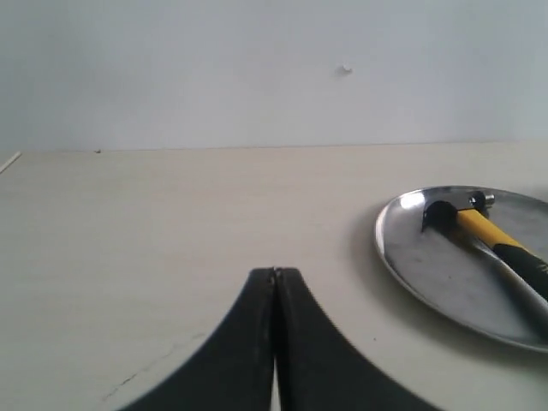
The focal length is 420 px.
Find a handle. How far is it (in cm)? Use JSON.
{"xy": [527, 265], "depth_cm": 39.1}
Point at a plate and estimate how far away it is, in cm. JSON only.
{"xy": [448, 270], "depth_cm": 42.6}
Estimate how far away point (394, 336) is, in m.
0.354
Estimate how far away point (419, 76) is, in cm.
64.9
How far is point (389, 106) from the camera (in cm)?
67.3
